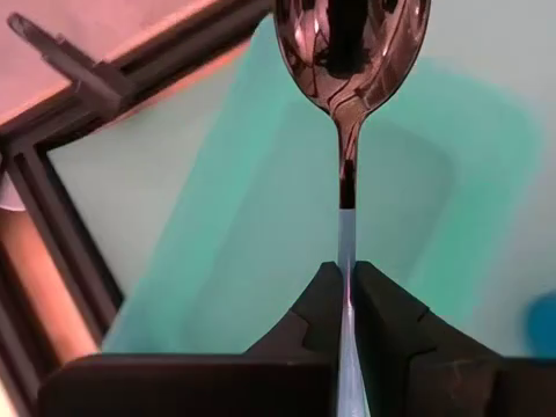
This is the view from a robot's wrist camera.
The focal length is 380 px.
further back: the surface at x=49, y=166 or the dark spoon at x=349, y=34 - the surface at x=49, y=166
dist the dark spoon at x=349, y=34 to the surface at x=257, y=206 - 141 mm
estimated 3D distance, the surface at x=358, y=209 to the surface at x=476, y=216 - 68 mm
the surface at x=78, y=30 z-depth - 250 mm
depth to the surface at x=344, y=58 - 90 mm
